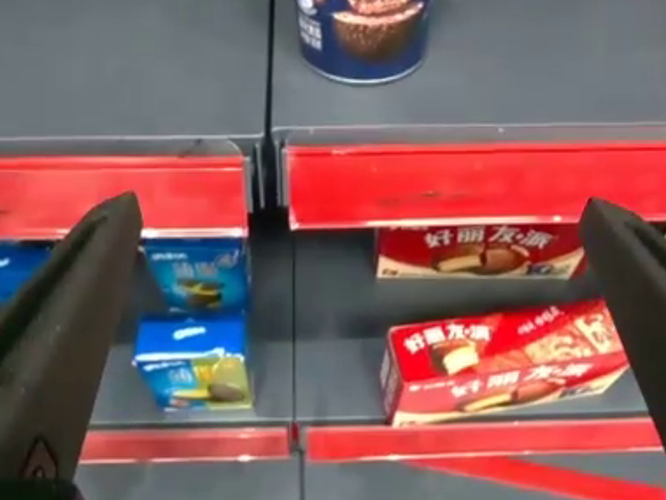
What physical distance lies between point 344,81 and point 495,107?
7.3cm

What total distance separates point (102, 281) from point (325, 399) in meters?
0.489

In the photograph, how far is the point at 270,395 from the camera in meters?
0.569

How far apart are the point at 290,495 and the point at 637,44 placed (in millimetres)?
587

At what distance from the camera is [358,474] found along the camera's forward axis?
0.641 meters

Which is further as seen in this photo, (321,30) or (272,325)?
(272,325)

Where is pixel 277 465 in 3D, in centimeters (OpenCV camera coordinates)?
(-6.5, 25.1, 67.5)

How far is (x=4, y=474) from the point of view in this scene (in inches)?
2.76

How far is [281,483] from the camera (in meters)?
0.680

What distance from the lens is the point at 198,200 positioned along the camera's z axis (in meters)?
0.262

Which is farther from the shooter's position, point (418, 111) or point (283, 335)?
point (283, 335)

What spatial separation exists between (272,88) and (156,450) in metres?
0.401

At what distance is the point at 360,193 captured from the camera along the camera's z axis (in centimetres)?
27.0

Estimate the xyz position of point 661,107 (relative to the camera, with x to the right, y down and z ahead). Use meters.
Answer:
(0.156, -0.068, 0.272)

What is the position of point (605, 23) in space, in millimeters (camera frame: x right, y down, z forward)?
(147, -122, 306)

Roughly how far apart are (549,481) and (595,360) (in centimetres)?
23.3

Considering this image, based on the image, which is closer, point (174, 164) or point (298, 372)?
point (174, 164)

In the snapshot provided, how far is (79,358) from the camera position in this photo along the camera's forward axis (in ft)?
0.301

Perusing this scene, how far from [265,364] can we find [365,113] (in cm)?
37.5

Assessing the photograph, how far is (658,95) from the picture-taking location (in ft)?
0.911

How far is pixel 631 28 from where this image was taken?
305mm
